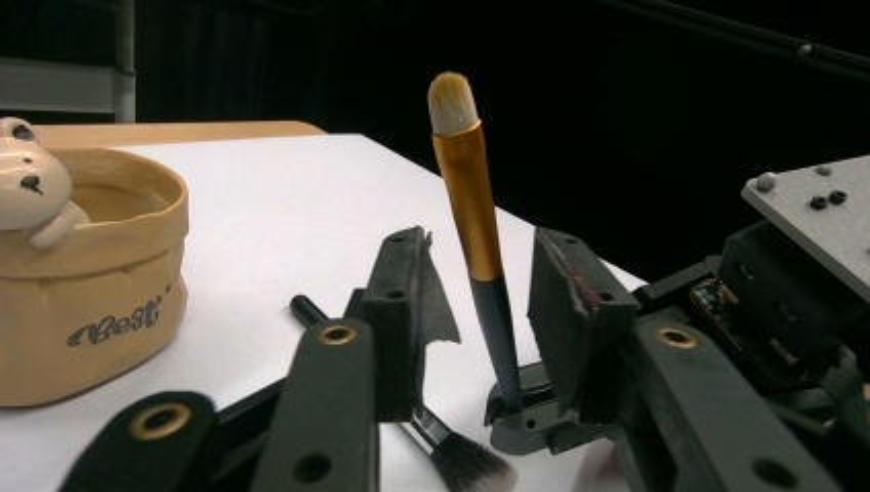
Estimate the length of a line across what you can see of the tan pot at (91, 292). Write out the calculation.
Actual size ≈ 9.9 cm
Opposite edges: (94, 150), (94, 384)
Size in the image = 384 − 150 = 234 px
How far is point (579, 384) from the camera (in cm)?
7.8
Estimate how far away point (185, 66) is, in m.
1.812
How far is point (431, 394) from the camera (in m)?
0.241
